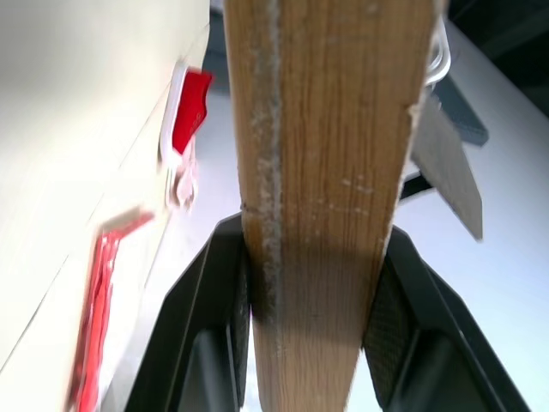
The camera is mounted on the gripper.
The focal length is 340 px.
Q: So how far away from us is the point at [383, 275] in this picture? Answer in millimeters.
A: 68
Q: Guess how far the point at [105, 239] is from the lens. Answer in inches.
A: 14.8
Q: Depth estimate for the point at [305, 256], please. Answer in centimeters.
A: 6.7
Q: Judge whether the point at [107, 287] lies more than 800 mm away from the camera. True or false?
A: False
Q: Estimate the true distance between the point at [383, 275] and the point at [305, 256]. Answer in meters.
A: 0.017
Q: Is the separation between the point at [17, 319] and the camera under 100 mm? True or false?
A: False
